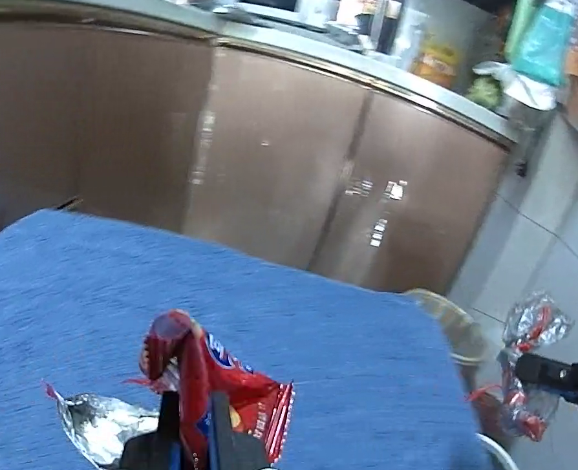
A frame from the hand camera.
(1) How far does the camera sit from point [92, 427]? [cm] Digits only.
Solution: 10.8
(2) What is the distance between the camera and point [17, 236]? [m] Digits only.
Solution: 0.403
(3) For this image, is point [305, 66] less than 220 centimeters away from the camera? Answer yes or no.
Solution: yes
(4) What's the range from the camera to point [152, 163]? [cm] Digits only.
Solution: 90.9
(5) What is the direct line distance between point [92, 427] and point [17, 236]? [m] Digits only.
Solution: 0.402
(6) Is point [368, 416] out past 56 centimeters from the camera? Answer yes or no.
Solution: no
